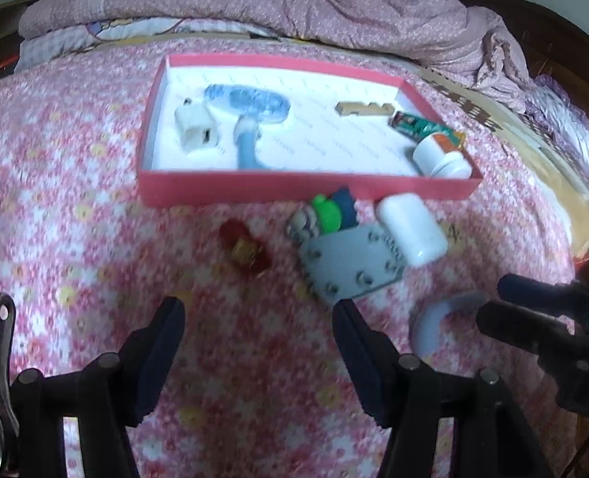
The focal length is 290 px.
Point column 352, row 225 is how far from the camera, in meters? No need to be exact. The depth is 0.19 meters.
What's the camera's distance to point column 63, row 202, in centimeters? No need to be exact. Maybe 15 centimeters.
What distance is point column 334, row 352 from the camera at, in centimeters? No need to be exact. Maybe 15 centimeters.
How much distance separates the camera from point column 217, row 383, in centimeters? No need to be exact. Looks like 13 centimeters.
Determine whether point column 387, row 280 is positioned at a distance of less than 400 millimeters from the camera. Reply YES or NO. YES
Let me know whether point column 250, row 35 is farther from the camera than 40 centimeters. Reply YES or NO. YES
